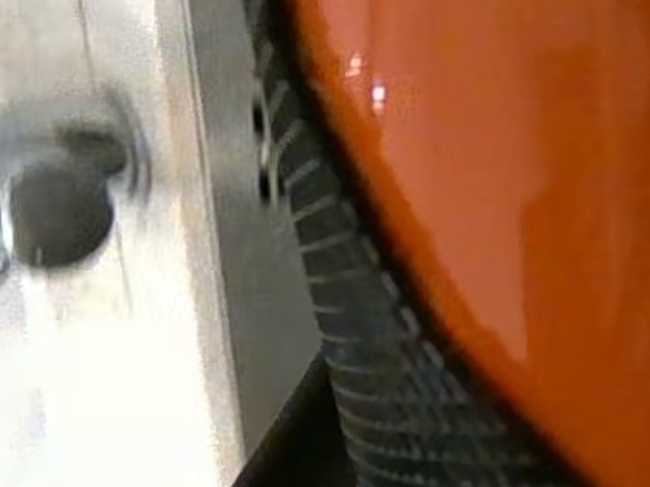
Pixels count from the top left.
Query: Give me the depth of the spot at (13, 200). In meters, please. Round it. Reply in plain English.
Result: In this image, the depth of the spot at (13, 200) is roughly 0.42 meters.
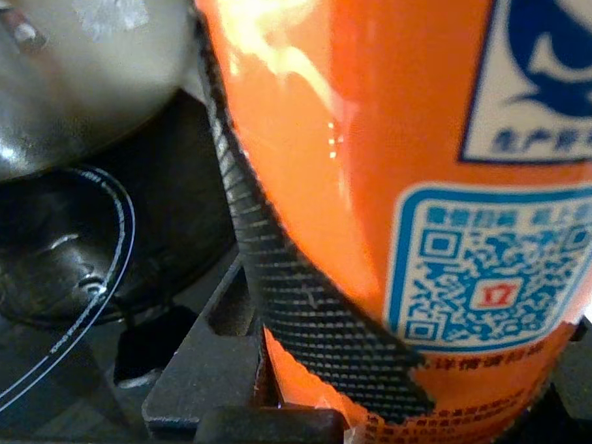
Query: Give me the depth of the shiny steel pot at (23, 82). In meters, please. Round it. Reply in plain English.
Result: In this image, the depth of the shiny steel pot at (23, 82) is roughly 0.23 meters.
